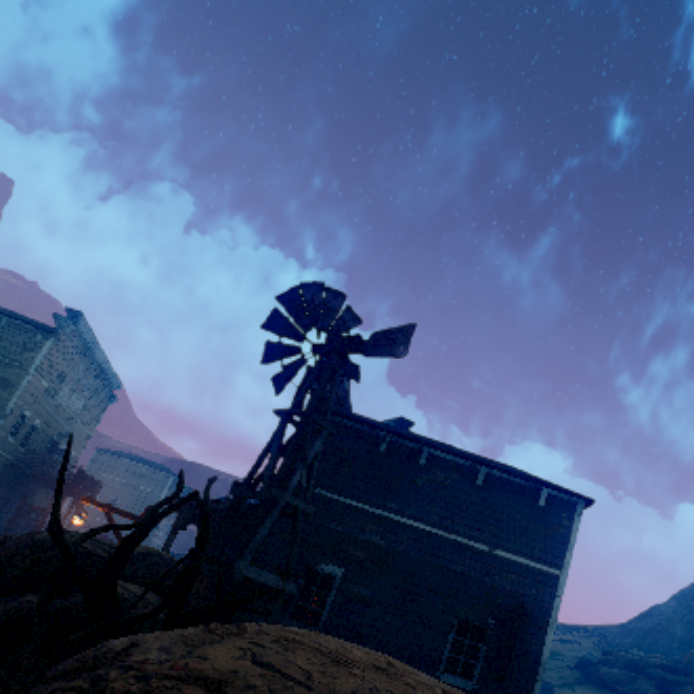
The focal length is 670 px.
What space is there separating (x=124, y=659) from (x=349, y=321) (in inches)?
525

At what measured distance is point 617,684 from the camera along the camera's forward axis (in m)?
47.4

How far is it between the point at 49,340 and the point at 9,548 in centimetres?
3196

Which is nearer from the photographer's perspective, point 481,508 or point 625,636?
point 481,508

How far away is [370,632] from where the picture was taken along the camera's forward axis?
1630 cm

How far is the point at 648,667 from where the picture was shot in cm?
4794

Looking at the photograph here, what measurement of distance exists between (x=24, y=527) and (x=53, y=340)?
14029 millimetres

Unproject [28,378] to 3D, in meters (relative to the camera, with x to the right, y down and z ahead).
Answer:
(-15.42, 1.67, 36.40)

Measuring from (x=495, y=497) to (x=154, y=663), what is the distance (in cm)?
1681

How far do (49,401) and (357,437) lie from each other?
2719 cm

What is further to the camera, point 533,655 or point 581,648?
point 581,648

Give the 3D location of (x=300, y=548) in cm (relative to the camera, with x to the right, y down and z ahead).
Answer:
(-108, 514, 1723)

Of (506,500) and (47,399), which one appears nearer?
(506,500)

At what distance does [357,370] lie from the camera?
15.2 m

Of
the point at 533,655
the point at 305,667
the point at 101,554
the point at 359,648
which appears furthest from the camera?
the point at 533,655

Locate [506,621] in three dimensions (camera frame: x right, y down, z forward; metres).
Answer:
(4.06, 6.96, 16.22)

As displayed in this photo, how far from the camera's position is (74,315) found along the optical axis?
38.5 m

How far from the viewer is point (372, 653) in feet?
7.22

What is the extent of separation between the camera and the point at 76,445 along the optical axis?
156 ft

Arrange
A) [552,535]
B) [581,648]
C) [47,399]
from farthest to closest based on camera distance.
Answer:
[581,648] > [47,399] > [552,535]

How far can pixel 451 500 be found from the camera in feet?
57.6

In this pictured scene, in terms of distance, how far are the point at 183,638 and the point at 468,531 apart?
16173mm

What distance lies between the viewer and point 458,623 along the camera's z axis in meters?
16.4
